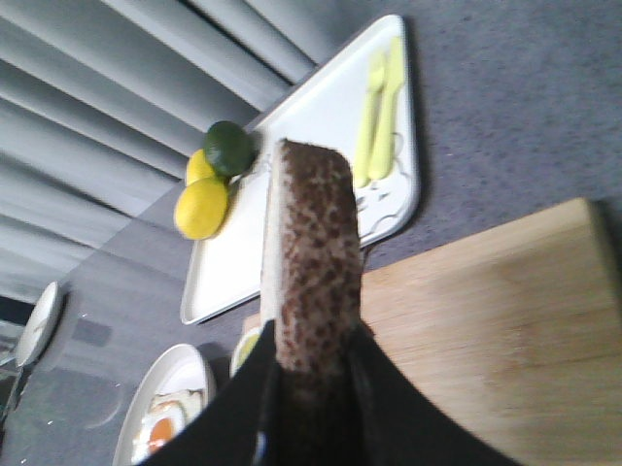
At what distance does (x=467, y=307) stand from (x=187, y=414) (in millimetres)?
306

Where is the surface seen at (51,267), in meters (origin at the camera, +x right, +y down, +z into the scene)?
(-0.655, 0.116, 1.230)

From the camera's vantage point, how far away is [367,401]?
76 millimetres

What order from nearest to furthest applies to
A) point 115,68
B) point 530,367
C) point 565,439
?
point 565,439 → point 530,367 → point 115,68

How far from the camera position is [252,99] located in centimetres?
68.3

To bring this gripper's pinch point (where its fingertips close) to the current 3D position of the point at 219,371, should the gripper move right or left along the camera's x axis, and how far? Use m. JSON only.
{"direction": "left", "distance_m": 0.092}

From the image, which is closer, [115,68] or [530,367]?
[530,367]

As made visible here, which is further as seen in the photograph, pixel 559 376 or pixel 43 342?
pixel 43 342

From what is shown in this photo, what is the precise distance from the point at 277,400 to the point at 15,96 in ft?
2.65

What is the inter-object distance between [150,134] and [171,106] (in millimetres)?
96

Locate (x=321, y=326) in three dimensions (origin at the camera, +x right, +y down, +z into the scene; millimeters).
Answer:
(2, 20, 90)

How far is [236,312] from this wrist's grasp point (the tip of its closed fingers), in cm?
39.9

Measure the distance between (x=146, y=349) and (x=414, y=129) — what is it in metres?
0.46

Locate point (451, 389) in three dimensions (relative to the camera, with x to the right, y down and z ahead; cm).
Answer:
(7.8, 9.2, 26.3)

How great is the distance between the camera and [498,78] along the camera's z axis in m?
0.35

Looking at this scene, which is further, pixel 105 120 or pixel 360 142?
pixel 105 120

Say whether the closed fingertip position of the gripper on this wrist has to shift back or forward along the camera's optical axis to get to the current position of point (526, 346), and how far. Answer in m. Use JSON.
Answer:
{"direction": "forward", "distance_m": 0.124}

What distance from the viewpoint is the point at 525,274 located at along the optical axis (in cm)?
25.5

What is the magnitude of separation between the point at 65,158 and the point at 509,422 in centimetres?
81.8

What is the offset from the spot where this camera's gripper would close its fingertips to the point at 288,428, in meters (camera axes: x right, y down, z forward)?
(-0.007, 0.005, -0.030)

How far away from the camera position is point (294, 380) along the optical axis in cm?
8.8

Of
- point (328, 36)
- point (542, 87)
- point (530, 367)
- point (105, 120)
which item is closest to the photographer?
point (530, 367)

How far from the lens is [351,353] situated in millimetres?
93

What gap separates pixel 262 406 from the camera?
76 millimetres

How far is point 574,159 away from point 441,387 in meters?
0.15

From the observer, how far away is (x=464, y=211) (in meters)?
0.33

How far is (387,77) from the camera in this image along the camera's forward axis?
45.8 cm
